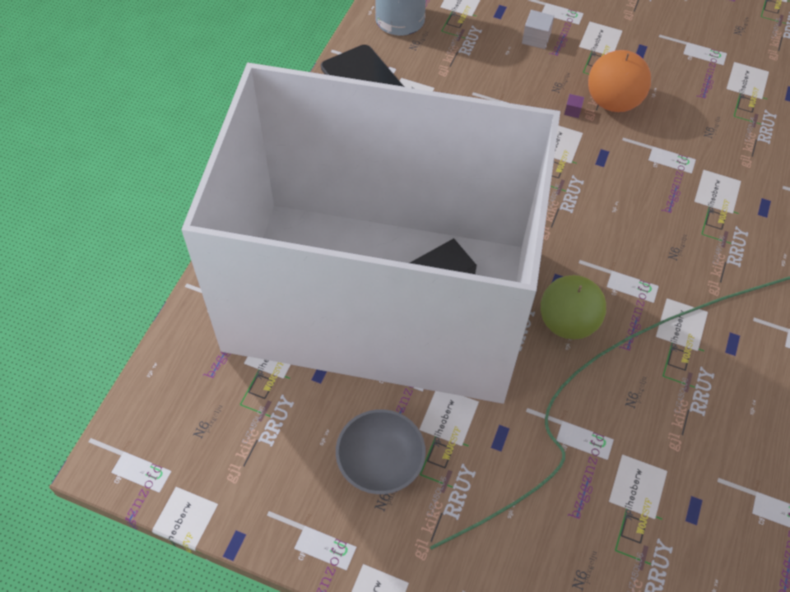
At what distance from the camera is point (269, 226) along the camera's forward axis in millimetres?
1023

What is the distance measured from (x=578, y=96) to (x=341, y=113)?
0.370 meters

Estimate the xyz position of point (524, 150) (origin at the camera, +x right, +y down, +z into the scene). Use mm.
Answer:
(127, -142, 878)

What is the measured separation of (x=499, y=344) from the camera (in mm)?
815

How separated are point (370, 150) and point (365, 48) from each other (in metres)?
0.299

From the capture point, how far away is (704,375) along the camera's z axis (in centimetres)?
93.7

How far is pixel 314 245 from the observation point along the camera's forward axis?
101.1cm

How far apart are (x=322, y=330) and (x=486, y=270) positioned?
0.228 meters

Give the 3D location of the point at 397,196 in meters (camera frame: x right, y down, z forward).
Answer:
(0.002, -0.109, 0.979)

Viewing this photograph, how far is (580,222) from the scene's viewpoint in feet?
3.402

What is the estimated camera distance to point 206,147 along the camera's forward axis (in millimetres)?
1980

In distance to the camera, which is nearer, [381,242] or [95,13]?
[381,242]

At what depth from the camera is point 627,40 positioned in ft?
3.917

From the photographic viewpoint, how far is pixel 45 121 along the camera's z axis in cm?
201.3

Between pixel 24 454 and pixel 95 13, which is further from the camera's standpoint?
pixel 95 13

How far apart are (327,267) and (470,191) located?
0.248 meters

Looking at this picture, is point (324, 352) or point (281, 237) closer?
point (324, 352)

